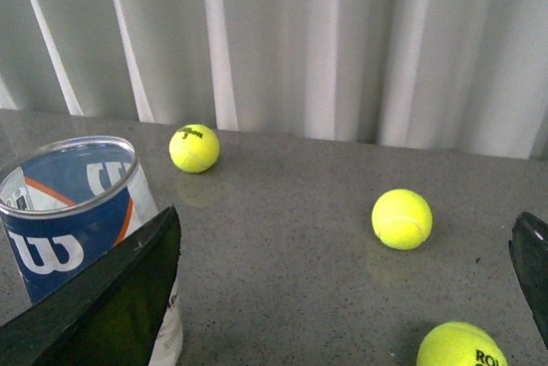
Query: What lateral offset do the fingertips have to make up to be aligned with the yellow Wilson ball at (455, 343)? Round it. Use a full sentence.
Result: The arm's lateral step to align the jaws with the yellow Wilson ball at (455, 343) is 10 centimetres right.
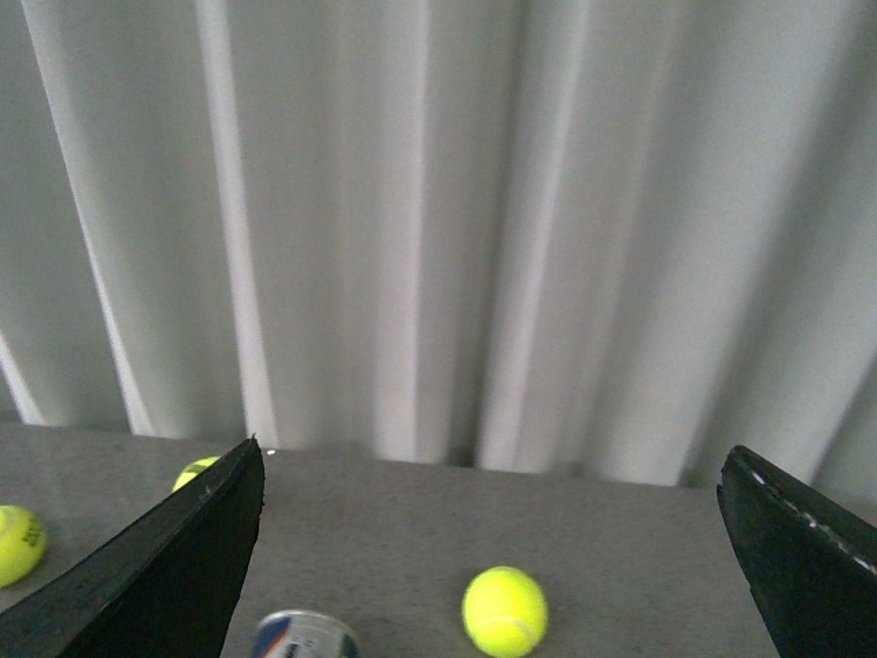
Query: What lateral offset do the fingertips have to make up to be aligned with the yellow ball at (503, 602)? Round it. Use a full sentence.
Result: The arm's lateral step to align the jaws with the yellow ball at (503, 602) is 4 centimetres right.
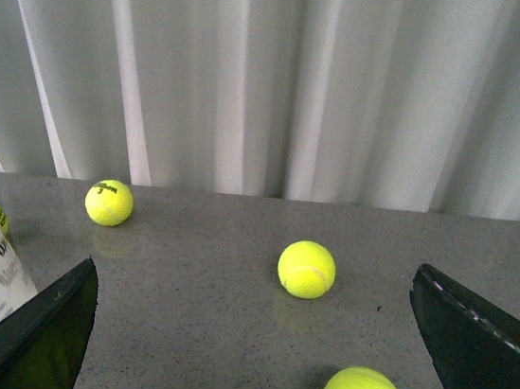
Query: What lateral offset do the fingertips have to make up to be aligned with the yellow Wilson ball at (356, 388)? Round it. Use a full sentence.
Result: The arm's lateral step to align the jaws with the yellow Wilson ball at (356, 388) is 10 centimetres right.
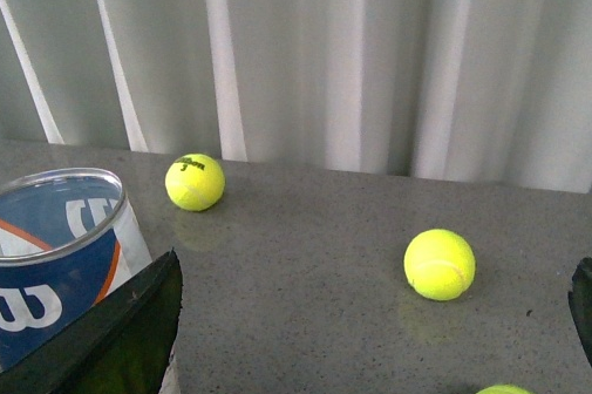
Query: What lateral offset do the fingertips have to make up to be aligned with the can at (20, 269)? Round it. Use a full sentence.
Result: The arm's lateral step to align the jaws with the can at (20, 269) is 14 centimetres left.
